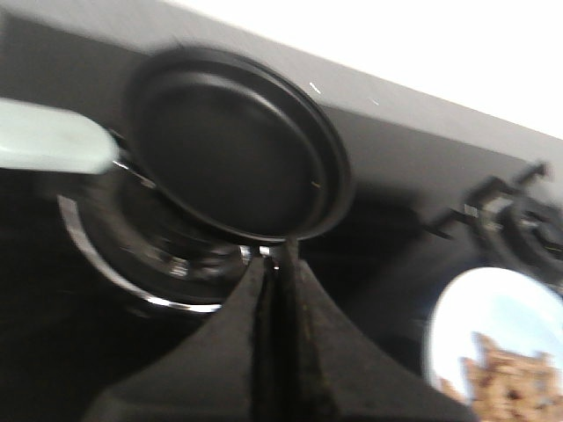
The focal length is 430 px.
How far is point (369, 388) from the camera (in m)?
0.061
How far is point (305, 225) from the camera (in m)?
0.287
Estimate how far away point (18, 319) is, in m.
0.242
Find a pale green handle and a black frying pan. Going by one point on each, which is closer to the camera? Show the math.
Pale green handle: at (44, 138), depth ~ 18.7 cm
Black frying pan: at (235, 144), depth ~ 32.5 cm
Depths: 18.7 < 32.5
Closer to the camera: pale green handle
